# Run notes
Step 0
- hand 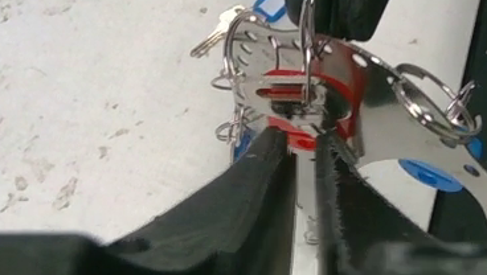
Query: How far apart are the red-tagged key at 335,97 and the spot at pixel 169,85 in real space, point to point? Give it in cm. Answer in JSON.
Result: {"estimate_cm": 28.8}
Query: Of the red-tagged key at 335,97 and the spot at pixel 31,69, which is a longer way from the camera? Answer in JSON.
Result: {"estimate": "spot at pixel 31,69"}
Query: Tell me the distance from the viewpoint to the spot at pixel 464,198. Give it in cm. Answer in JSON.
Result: {"estimate_cm": 34.6}
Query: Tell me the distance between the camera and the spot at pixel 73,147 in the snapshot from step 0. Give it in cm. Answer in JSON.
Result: {"estimate_cm": 40.2}
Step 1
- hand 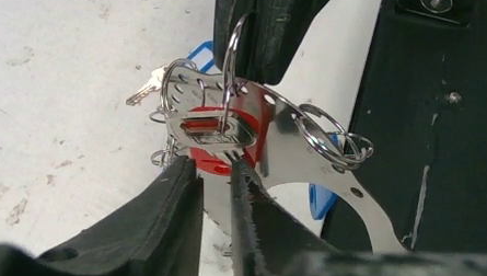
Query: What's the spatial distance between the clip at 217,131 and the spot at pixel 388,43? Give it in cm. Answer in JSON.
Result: {"estimate_cm": 33.8}
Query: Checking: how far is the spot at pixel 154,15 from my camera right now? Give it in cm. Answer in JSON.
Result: {"estimate_cm": 45.3}
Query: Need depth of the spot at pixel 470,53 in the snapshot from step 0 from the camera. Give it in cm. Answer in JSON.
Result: {"estimate_cm": 38.1}
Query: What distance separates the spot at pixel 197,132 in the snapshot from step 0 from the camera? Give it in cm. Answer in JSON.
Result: {"estimate_cm": 39.1}
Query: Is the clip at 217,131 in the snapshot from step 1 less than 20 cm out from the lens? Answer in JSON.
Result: {"estimate": true}
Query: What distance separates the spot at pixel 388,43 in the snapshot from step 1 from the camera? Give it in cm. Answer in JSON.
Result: {"estimate_cm": 43.9}
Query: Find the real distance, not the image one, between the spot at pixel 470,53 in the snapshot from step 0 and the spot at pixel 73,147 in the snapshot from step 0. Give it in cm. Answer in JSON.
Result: {"estimate_cm": 27.8}
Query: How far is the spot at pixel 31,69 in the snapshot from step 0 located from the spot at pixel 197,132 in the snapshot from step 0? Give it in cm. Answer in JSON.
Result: {"estimate_cm": 13.6}
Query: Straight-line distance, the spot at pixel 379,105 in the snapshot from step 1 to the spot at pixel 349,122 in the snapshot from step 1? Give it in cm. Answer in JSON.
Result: {"estimate_cm": 3.1}
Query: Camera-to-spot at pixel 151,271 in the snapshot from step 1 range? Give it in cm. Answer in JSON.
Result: {"estimate_cm": 8.0}
